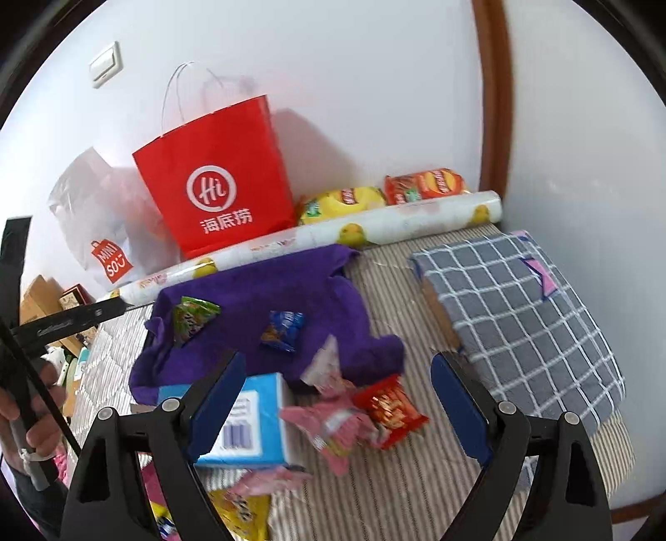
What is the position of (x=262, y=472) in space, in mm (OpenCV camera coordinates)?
(-69, 174, 180)

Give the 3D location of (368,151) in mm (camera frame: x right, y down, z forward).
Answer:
(63, -275, 483)

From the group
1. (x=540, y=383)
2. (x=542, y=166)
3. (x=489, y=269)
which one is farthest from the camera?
(x=542, y=166)

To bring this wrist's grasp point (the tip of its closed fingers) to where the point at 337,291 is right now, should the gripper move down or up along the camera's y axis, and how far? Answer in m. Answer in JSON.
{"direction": "up", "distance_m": 0.026}

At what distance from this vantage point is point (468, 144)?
0.49 meters

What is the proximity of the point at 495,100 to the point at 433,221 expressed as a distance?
351mm

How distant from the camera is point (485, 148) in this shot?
48.0cm

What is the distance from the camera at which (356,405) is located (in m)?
0.25

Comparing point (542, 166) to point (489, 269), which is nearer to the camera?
point (489, 269)

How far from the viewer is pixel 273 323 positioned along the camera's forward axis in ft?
1.08

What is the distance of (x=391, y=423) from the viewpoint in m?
0.22

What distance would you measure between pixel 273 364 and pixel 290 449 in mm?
126

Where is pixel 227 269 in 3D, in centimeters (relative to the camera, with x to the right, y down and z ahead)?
(-18.0, -2.3, 39.3)

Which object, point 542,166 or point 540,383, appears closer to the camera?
point 540,383

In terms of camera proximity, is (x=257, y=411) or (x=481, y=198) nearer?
(x=257, y=411)

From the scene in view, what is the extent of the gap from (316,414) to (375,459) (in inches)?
3.49

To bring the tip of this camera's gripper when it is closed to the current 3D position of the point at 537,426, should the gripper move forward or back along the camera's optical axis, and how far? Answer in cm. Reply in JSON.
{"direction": "back", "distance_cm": 7.3}

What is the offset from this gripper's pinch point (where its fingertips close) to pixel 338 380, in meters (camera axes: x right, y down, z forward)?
(-0.001, 0.051, 0.090)

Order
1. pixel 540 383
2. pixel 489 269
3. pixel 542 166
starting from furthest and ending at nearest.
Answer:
pixel 542 166
pixel 489 269
pixel 540 383

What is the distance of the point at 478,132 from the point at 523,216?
225mm

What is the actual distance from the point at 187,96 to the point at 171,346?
45.6 centimetres

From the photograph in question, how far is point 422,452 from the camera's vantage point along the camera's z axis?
0.20 metres

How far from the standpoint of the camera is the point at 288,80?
14.07 inches

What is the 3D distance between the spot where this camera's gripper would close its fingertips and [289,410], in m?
0.11

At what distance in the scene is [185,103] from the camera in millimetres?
338

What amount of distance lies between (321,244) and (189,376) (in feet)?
0.92

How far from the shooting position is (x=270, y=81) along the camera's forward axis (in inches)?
13.87
